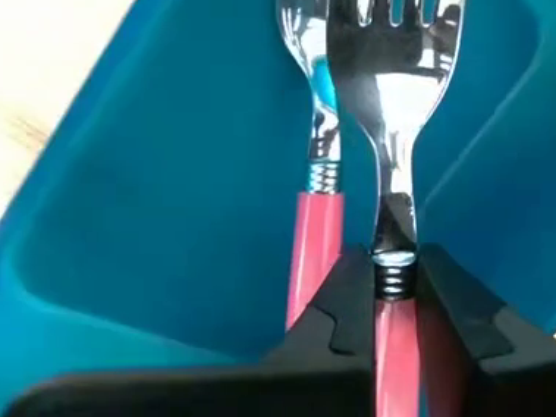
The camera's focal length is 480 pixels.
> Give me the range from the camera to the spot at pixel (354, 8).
9.3 centimeters
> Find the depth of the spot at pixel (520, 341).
5.9 centimeters
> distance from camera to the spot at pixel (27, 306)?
16.0 centimeters
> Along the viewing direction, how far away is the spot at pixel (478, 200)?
15.9 centimeters
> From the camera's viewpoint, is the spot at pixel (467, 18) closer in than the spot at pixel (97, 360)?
yes
